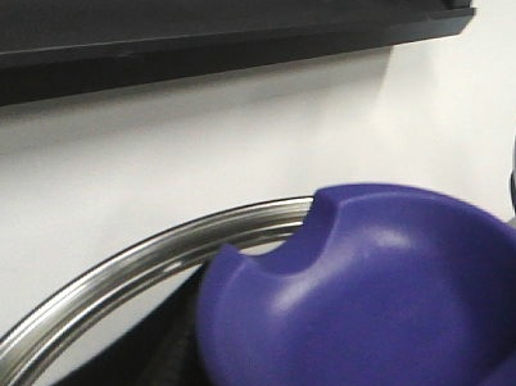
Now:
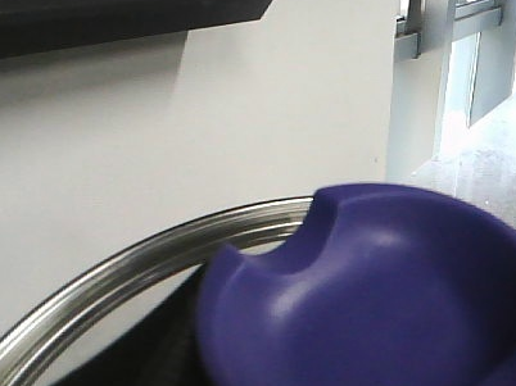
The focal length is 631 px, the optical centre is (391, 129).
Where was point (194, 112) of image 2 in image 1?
[393, 114]
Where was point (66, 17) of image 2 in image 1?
[338, 30]
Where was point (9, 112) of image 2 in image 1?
[274, 106]
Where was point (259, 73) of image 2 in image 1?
[443, 83]
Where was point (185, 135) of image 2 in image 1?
[386, 134]
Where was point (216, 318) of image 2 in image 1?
on the gripper
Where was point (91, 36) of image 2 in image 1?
[350, 46]
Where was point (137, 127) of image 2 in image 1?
[354, 124]
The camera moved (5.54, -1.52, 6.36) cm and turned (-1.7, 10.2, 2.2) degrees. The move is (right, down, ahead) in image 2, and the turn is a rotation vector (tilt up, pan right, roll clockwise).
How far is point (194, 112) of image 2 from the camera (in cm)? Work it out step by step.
Same point in image 1: (393, 114)
Lens distortion: small
Corrected for the turn = (393, 114) rotated by (1.7, -10.2, -2.2) degrees = (279, 97)
Disparity in x = 279 - 194 = 85 px
Pixels from centre = 279 - 391 = -112 px
Depth = (focal length * move right - pixels from centre * move ahead) / disparity = (631 * 5.54 - (-112) * 6.36) / 85 = (3495.74 - (-712.32)) / 85 = 4208.06 / 85 = 49.5 cm
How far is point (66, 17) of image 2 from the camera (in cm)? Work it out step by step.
Same point in image 1: (338, 30)
Lens distortion: small
Corrected for the turn = (338, 30) rotated by (1.7, -10.2, -2.2) degrees = (217, 12)
Disparity in x = 217 - 66 = 151 px
Pixels from centre = 217 - 391 = -174 px
Depth = (focal length * move right - pixels from centre * move ahead) / disparity = (631 * 5.54 - (-174) * 6.36) / 151 = (3495.74 - (-1106.64)) / 151 = 4602.38 / 151 = 30.5 cm
